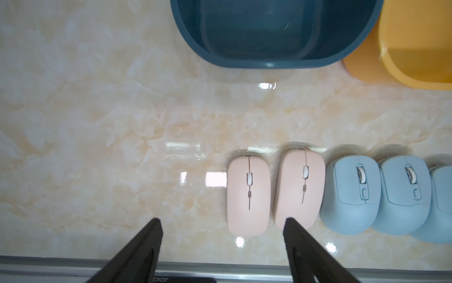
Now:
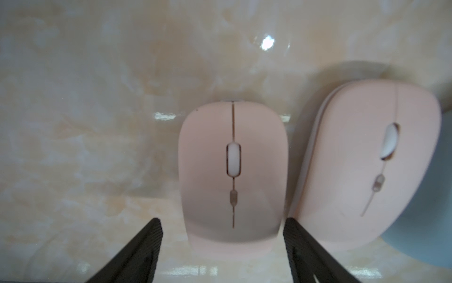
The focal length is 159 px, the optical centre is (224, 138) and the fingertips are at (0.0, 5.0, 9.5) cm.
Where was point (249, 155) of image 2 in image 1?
[256, 177]
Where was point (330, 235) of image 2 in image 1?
[291, 214]
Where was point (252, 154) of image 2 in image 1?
[256, 176]
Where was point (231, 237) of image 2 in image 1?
[248, 215]
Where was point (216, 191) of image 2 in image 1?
[242, 192]
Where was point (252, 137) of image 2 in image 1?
[256, 170]
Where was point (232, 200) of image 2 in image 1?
[248, 195]
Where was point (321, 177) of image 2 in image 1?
[283, 186]
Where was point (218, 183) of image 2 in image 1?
[243, 188]
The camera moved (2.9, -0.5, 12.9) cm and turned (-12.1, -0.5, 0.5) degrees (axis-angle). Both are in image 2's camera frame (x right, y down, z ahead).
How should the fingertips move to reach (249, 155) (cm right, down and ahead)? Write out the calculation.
In image 1: (256, 177)
Lens distortion: small, but non-square pixels can throw off triangulation
Depth by eye: about 7.7 cm
Right of the camera = (x - centre x) * depth / focal length = (249 - 224) * 7.7 / 159 = 1.2 cm
Down from the camera = (y - centre y) * depth / focal length = (155 - 138) * 7.7 / 159 = 0.8 cm
Offset = (right, down, depth) - fingertips = (1.2, 0.8, 7.7) - (0.0, 5.0, 9.5) = (1.2, -4.2, -1.8) cm
Is that point where the fingertips would close? no
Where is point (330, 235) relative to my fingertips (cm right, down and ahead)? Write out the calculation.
In image 1: (291, 214)
Lens distortion: small, but non-square pixels can throw off triangulation
Depth by eye: about 9.2 cm
Right of the camera: about 6.2 cm
Down from the camera: about 5.3 cm
Offset = (right, down, depth) - fingertips = (6.2, 5.3, 9.2) - (0.0, 5.0, 9.5) = (6.2, 0.3, -0.3) cm
Is that point where the fingertips would close? no
